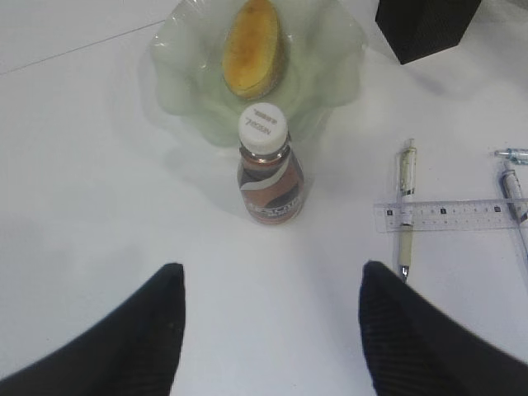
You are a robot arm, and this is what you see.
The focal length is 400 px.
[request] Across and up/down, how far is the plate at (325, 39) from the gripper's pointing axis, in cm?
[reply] The alignment correction needed for the plate at (325, 39) in the tool frame is 6.2 cm right and 6.1 cm up.
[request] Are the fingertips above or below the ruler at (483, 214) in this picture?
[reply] The fingertips appear below the ruler at (483, 214) in the picture.
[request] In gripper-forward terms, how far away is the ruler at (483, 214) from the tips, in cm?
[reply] For the fingertips to be even with the ruler at (483, 214), the arm must advance 25.8 cm.
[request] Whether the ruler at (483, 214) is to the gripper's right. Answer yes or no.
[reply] yes
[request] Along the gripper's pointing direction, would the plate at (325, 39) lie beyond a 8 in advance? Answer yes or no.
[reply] yes
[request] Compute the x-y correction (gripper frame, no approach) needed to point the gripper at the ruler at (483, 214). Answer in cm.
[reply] The sideways and vertical offset from the gripper's axis to the ruler at (483, 214) is 20.6 cm right and 9.5 cm down.
